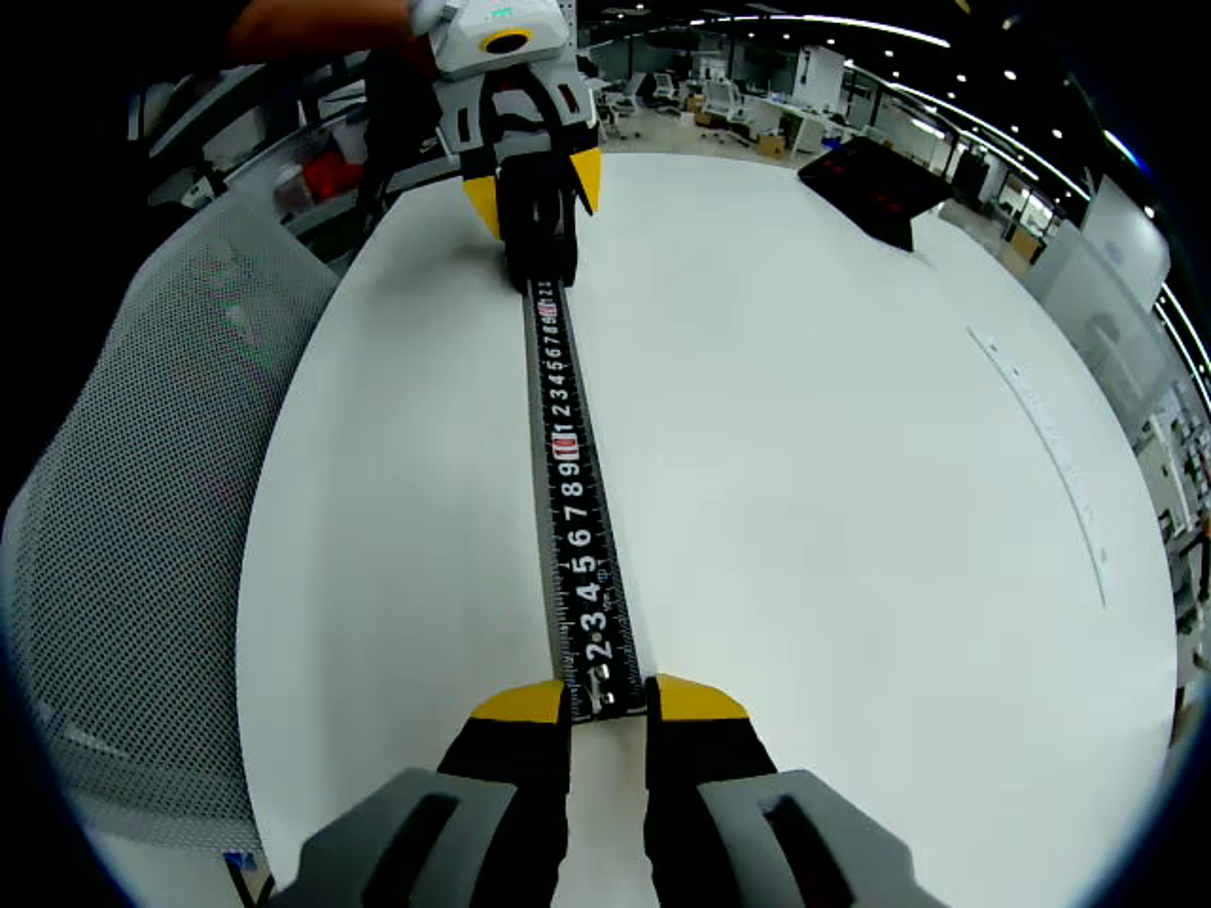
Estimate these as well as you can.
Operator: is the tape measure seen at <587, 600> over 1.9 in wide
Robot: no
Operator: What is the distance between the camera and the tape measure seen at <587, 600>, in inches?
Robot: 5.2 in
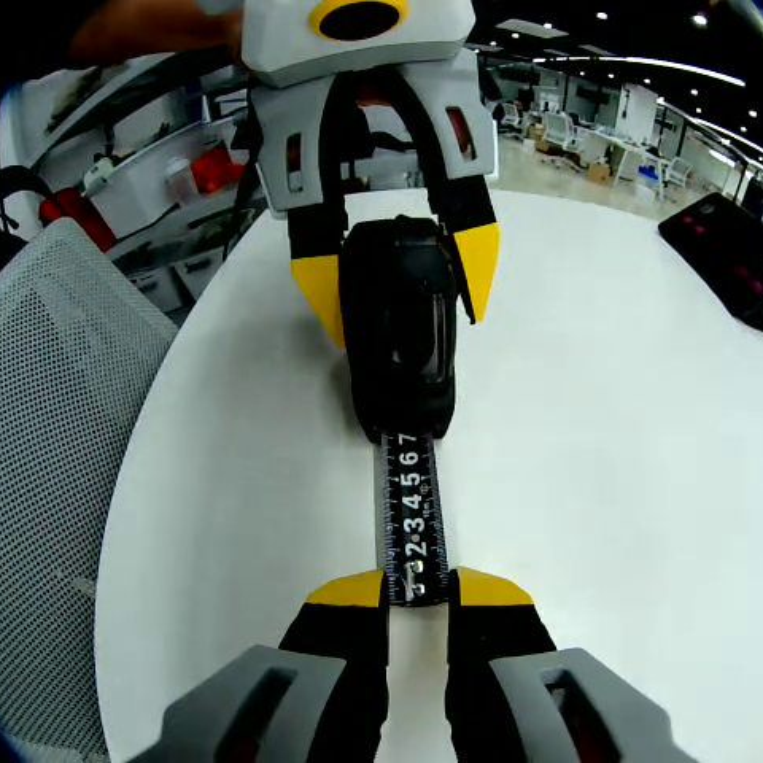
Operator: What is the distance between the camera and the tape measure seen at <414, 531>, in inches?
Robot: 5.0 in
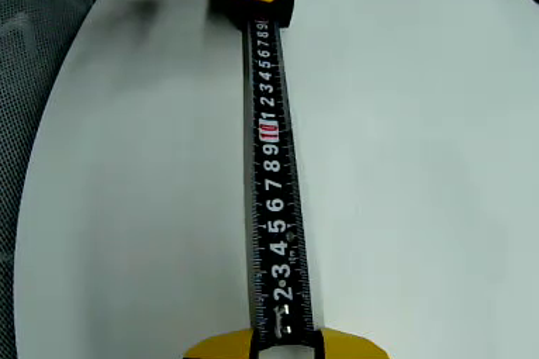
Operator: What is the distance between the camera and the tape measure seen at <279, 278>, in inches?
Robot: 4.6 in
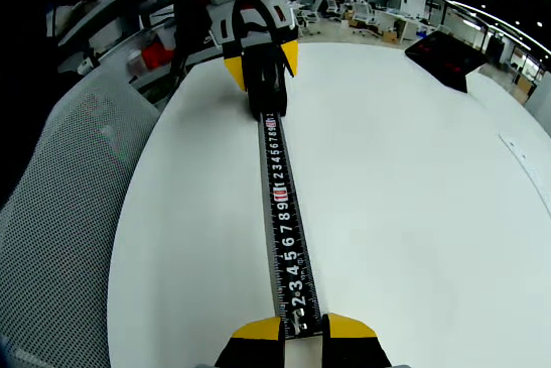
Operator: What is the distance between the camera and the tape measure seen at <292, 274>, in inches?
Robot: 5.2 in
